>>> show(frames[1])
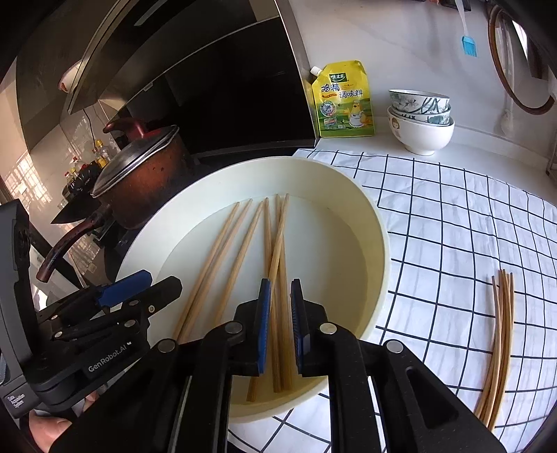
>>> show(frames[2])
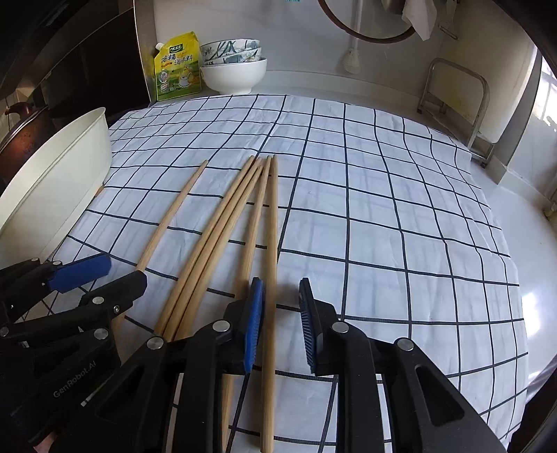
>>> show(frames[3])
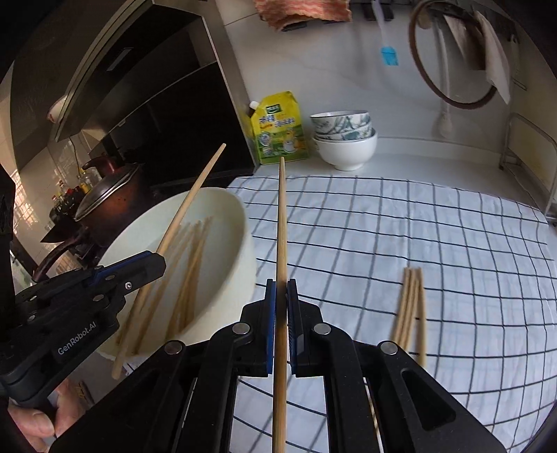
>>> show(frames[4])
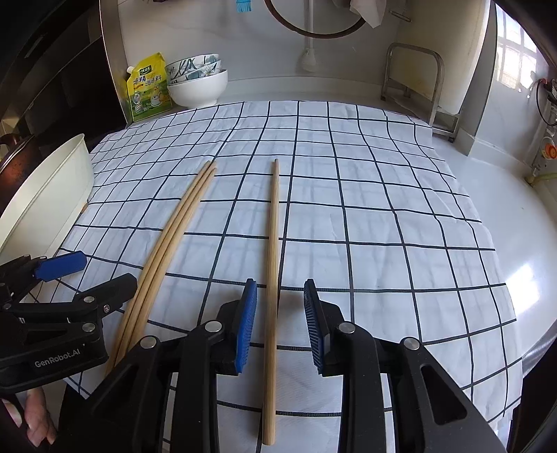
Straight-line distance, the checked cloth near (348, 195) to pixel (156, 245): 7 inches.
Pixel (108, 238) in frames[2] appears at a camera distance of 6 inches.
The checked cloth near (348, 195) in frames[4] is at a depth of 7 inches.
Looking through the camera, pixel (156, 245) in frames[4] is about 6 inches away.
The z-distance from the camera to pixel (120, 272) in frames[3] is 4 inches.
